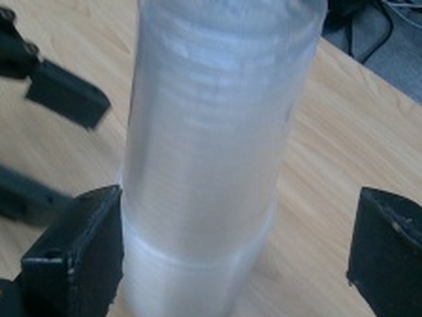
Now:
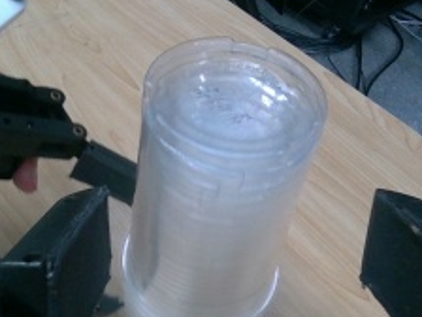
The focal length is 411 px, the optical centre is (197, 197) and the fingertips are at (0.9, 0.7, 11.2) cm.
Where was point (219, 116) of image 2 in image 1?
[218, 9]
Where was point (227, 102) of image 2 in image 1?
out of view
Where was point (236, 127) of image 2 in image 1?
[235, 19]
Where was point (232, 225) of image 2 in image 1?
[231, 130]
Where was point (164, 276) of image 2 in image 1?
[159, 197]
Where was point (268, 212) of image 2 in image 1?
[268, 115]
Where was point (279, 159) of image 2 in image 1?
[279, 49]
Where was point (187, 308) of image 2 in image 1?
[182, 234]
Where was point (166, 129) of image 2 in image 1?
[164, 19]
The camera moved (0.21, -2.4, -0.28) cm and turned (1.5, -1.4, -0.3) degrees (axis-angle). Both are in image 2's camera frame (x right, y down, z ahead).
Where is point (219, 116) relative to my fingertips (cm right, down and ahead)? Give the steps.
Same point in image 1: (218, 9)
Lens distortion: small
With the camera's turn undone = (218, 9) rotated by (-1.5, 1.4, 0.3) degrees = (229, 22)
Disparity in y = 22 − 116 = -94 px
Pixels from centre = 22 − 197 = -175 px
Depth = (focal length × move down − pixels from centre × move ahead) / disparity = (411 × (-2.4) − (-175) × (-0.28)) / (-94) = (-986.4 − 49) / (-94) = -1035.4 / (-94) = 11.0 cm
Right of the camera = (x − centre x) × depth / focal length = (219 − 197) × 11.0 / 411 = 0.6 cm
Down from the camera = (y − centre y) × depth / focal length = (116 − 197) × 11.0 / 411 = -2.2 cm
From the fingertips = (right, down, depth) − fingertips = (0.6, -2.2, 11.0) − (0.9, 0.7, 11.2) = (-0.3, -2.9, -0.2) cm
Is that point where the fingertips would close? no
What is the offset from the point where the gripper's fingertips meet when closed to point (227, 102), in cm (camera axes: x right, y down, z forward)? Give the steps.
Same point in image 1: out of view, so can't triangulate
Estimated depth ≈ 11.8 cm
Right of the camera = (x − centre x) × depth / focal length = (227 − 197) × 11.8 / 411 = 0.9 cm
Down from the camera = (y − centre y) × depth / focal length = (102 − 197) × 11.8 / 411 = -2.7 cm
From the fingertips = (right, down, depth) − fingertips = (0.9, -2.7, 11.8) − (0.9, 0.7, 11.2) = (0.0, -3.4, 0.6) cm
Is that point where the fingertips would close? no
